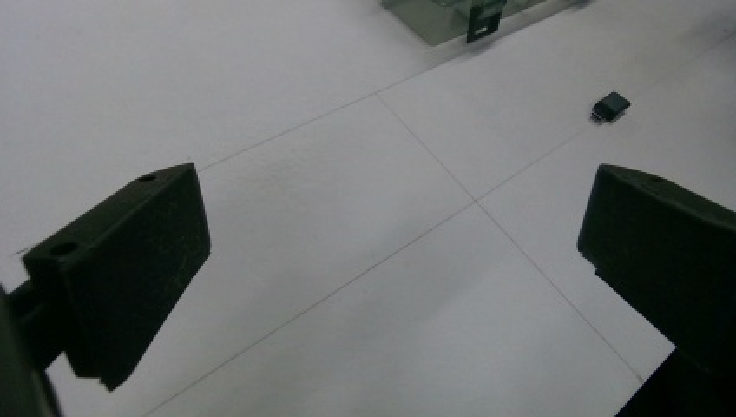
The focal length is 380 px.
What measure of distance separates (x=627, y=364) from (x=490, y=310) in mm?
63

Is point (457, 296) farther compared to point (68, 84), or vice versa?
point (68, 84)

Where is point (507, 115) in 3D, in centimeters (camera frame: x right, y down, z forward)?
(8.7, -5.8, 23.5)

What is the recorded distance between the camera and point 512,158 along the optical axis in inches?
8.57

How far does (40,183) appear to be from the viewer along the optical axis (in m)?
0.183

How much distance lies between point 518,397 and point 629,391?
0.164 ft

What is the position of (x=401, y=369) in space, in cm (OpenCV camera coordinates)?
(1.4, 6.7, 15.6)

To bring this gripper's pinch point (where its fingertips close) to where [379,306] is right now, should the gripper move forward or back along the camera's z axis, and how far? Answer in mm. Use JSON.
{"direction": "forward", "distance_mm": 61}

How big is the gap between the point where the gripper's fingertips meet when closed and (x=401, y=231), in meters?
0.083

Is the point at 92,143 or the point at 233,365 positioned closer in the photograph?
the point at 233,365

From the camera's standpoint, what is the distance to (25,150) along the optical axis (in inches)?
7.54

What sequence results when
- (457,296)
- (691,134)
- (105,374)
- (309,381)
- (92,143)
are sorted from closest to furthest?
(105,374), (309,381), (457,296), (92,143), (691,134)

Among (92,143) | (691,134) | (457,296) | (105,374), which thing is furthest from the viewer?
(691,134)

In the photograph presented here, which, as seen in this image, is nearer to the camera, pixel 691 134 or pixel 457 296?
pixel 457 296

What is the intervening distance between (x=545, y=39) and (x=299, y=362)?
0.277 metres

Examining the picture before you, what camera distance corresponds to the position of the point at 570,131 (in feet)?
0.765

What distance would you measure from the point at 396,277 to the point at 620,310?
0.354 ft

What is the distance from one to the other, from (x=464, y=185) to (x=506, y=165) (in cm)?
3.0

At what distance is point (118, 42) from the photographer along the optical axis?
9.36 inches

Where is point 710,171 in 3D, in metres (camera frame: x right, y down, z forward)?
(0.208, -0.023, 0.227)

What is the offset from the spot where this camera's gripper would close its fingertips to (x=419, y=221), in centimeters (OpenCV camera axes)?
(2.1, 1.1, 8.4)

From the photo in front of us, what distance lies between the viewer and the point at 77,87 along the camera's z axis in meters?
0.216

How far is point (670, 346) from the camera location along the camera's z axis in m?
0.172

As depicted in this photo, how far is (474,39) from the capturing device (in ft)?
0.840

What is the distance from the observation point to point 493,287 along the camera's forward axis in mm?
178

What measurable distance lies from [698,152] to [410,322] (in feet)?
0.714

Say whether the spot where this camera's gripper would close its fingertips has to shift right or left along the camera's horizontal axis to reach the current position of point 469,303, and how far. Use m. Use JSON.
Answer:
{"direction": "right", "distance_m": 0.042}
